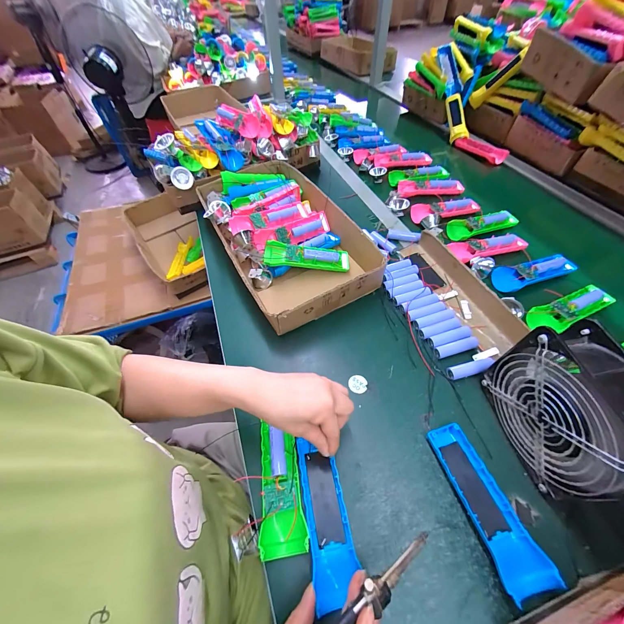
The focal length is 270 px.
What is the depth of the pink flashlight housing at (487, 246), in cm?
53.3
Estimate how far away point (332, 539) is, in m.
0.289
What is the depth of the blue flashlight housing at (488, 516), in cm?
30.0
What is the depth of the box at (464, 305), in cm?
46.3
